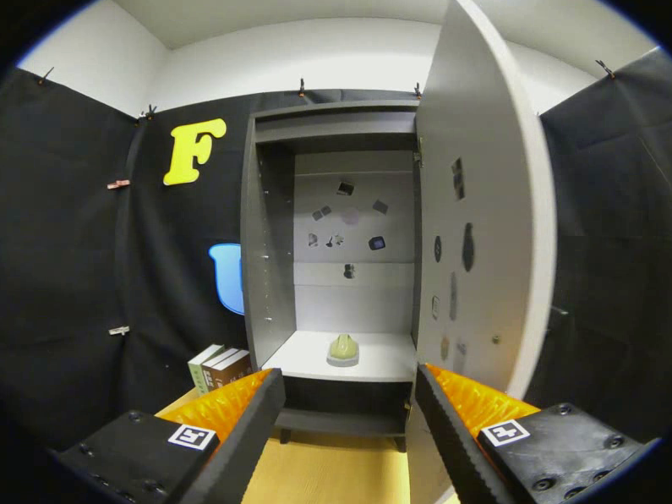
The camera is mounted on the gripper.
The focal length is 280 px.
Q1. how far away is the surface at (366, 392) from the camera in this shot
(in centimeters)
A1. about 69.8 centimeters

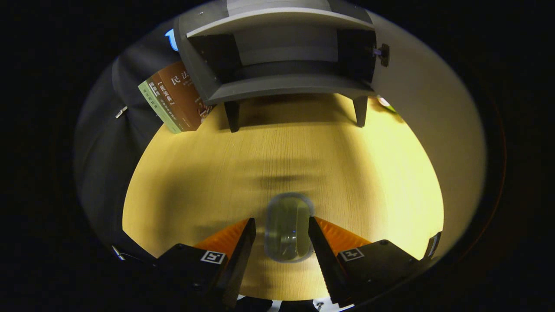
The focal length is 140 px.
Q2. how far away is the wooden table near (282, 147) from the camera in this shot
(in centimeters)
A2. about 28.6 centimeters

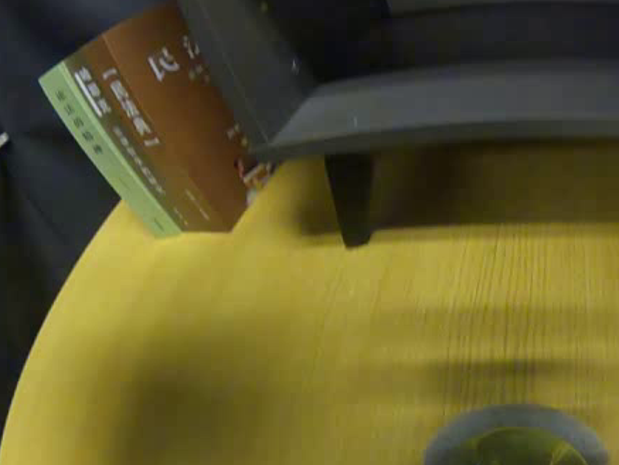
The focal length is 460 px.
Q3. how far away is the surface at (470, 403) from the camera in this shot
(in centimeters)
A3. about 21.8 centimeters

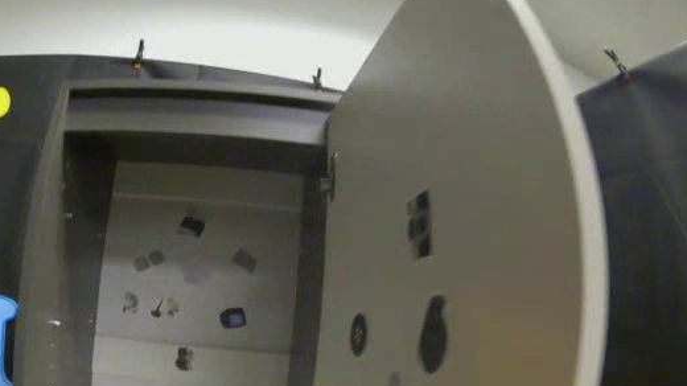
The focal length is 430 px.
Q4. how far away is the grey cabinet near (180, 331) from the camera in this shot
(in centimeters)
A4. about 65.0 centimeters

